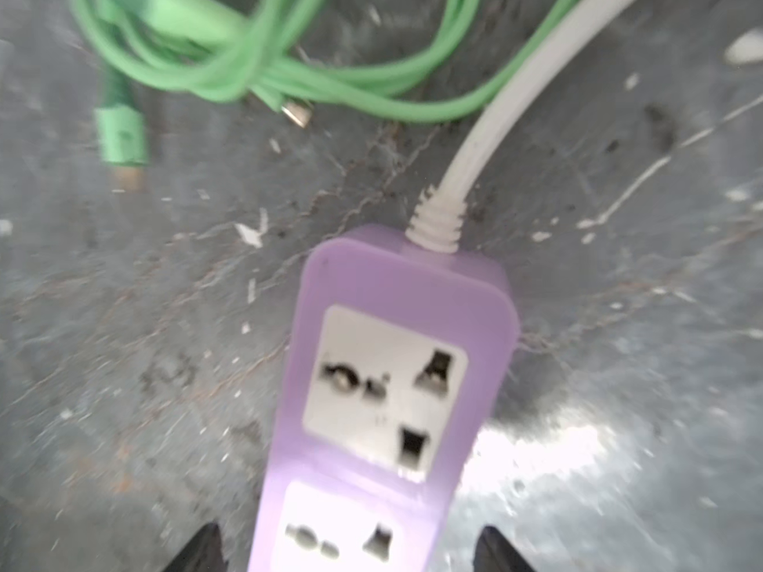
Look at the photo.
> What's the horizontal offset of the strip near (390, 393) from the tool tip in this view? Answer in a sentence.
The off-center distance of the strip near (390, 393) from the gripper centerline is 1.0 cm to the right.
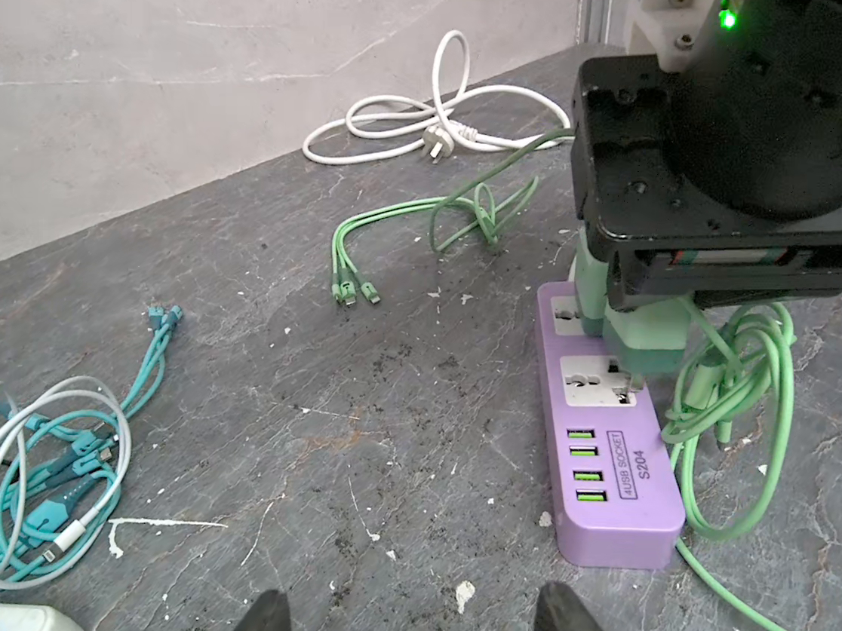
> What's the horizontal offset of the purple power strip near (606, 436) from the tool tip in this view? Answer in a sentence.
The off-center distance of the purple power strip near (606, 436) from the gripper centerline is 9.4 cm to the right.
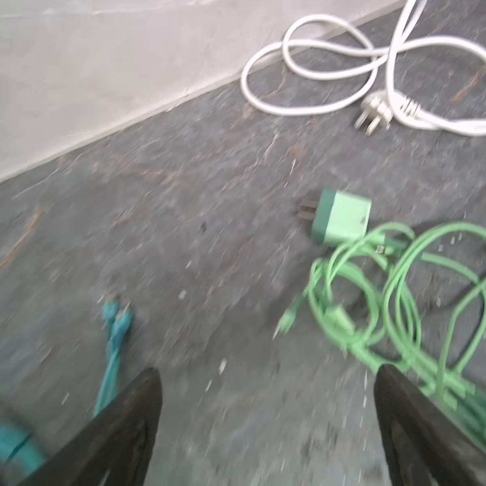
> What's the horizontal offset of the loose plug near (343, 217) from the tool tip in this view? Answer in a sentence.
The off-center distance of the loose plug near (343, 217) from the gripper centerline is 6.7 cm to the right.
